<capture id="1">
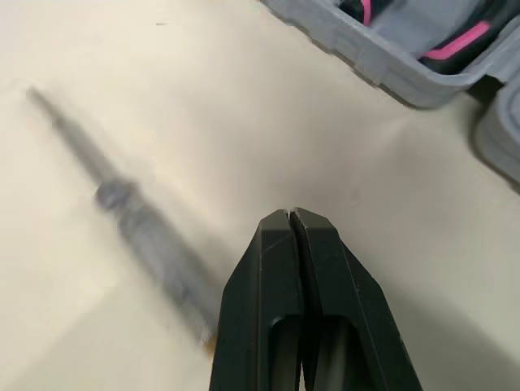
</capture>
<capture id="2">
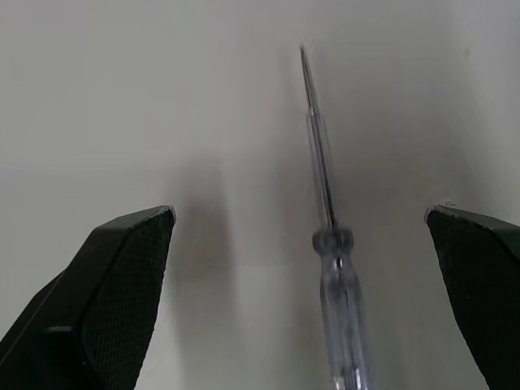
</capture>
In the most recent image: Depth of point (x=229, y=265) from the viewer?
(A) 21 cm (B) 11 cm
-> (B)
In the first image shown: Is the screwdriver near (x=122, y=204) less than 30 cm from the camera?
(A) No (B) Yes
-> (B)
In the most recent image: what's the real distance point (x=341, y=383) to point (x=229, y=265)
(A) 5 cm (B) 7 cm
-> (A)
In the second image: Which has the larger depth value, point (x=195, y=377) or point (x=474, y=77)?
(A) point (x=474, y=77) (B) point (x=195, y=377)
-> (A)
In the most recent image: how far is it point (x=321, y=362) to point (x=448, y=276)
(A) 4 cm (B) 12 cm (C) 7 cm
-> (A)
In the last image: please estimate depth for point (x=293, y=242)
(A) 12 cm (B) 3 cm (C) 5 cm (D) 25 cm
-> (A)
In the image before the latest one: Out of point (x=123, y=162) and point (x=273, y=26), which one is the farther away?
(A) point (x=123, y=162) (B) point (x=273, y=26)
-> (B)
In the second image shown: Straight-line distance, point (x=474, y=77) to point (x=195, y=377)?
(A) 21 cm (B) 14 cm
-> (B)
